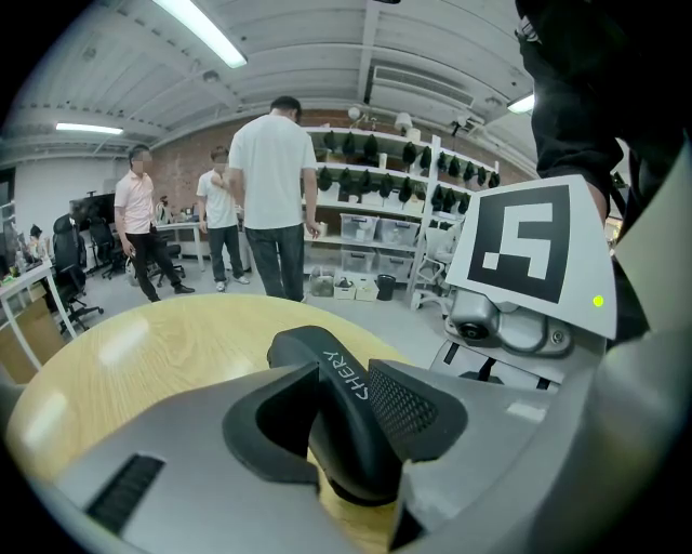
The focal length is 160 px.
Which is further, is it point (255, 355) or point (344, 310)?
point (344, 310)

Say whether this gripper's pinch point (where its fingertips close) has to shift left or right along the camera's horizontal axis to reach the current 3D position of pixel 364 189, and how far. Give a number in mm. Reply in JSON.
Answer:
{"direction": "right", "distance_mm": 235}

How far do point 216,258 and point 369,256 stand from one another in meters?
2.010

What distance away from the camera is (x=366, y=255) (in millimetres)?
2198

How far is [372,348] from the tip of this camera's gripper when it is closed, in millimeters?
125

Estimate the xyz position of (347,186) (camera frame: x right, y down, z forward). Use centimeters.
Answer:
(3.3, -110.4, 180.2)

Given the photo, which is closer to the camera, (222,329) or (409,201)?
(222,329)

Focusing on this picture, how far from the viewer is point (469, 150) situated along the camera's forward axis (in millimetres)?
2098

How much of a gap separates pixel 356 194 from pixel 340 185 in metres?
0.224

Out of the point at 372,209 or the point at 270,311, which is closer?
the point at 270,311

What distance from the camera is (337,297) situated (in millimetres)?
1999

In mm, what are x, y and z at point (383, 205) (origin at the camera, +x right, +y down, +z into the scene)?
(479, -926, 1913)

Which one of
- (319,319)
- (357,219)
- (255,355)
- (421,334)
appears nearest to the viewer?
(255,355)

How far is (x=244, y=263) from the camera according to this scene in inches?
93.77

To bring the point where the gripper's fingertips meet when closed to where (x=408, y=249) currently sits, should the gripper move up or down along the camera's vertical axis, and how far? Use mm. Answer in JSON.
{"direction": "up", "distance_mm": 444}

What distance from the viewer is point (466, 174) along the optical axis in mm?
1667

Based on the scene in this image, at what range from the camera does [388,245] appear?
6.707ft

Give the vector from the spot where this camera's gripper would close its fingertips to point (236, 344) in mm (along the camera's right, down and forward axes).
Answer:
(-153, 34, 78)

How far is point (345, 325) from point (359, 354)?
6.2 centimetres

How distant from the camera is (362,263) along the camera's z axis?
225.1cm

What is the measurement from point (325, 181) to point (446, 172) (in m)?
1.584

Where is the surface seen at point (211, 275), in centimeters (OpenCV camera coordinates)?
(-213.9, -6.2, 221.1)

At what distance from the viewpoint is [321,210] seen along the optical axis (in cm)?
244.0

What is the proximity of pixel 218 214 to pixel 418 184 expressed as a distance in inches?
98.07

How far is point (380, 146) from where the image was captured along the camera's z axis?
185.3 cm

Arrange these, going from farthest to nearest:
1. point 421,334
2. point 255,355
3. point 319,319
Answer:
point 421,334, point 319,319, point 255,355

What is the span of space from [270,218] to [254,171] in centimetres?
33.7
